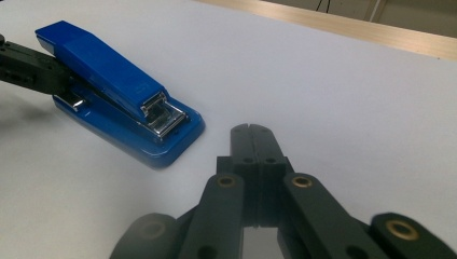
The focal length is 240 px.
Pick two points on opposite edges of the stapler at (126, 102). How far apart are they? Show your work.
True span ≈ 13.2 cm
Edges: (37, 51), (192, 141)
Apparent span = √((192 - 37)² + (141 - 51)²) = 179 px
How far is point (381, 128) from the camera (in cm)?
16.3
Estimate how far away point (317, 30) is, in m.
0.26
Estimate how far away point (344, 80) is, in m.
0.20
